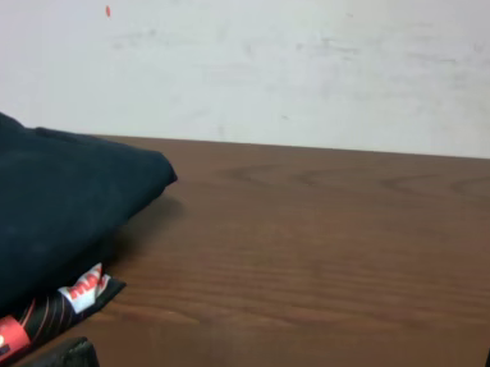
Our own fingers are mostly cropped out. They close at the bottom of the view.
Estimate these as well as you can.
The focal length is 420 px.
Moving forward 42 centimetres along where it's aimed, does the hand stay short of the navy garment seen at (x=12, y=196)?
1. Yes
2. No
2.
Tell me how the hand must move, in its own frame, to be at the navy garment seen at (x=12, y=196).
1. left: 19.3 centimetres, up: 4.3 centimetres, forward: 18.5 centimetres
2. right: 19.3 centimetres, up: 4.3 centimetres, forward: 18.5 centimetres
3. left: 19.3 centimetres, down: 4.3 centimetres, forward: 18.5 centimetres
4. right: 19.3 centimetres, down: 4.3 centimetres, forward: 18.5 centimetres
3.
